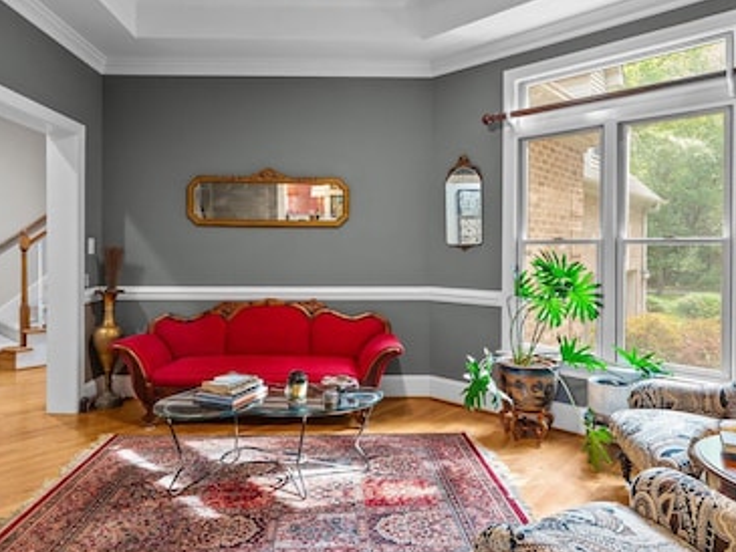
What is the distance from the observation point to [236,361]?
4184 millimetres

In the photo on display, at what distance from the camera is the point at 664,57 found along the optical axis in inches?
142

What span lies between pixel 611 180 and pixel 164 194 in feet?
11.3

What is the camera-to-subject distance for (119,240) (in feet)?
15.6

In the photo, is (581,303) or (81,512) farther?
(581,303)

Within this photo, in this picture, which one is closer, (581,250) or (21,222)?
(581,250)

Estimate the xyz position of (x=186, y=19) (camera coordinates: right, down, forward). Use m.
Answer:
(-1.36, -1.92, 4.18)

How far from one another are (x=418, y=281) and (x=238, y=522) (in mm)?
2670

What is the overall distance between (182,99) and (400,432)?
317 cm

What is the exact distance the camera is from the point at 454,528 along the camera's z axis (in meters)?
2.65

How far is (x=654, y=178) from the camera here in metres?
3.70

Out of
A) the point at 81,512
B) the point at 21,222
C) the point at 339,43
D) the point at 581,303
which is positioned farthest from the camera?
the point at 21,222

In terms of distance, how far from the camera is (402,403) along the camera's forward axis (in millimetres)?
4676

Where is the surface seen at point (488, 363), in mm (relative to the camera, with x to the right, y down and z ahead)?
(827, 597, 4041)

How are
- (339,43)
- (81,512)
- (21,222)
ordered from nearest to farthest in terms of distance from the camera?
(81,512) < (339,43) < (21,222)

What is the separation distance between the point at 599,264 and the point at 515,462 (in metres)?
1.44

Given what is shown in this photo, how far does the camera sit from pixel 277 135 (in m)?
4.76

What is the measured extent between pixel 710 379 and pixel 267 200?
11.0 ft

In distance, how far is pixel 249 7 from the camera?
419 centimetres

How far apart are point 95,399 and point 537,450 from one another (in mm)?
3262

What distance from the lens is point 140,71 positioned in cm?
466

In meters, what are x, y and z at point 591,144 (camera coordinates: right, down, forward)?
(1.52, -0.91, 3.95)

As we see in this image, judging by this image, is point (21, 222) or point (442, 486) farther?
point (21, 222)
